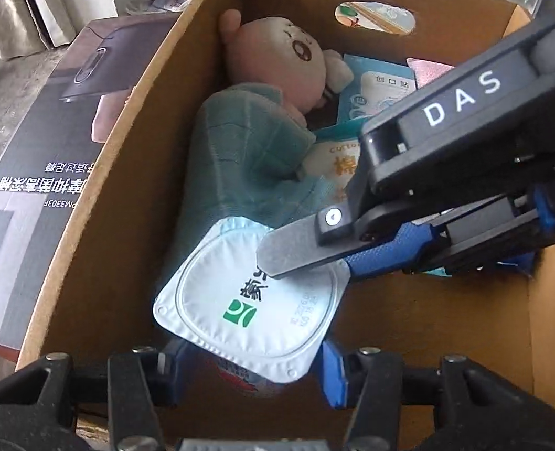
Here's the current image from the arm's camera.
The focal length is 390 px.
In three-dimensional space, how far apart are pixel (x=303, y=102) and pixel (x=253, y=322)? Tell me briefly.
Close to 22.3 centimetres.
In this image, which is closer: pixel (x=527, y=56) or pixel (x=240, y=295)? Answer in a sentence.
The closer one is pixel (x=527, y=56).
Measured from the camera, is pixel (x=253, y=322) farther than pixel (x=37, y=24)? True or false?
False
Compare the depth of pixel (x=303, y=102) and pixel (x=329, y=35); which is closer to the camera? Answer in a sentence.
Pixel (x=303, y=102) is nearer the lens.
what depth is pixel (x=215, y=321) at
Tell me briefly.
13.3 centimetres or so.
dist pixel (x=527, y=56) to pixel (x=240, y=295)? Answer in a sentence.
That's roughly 11.7 centimetres.
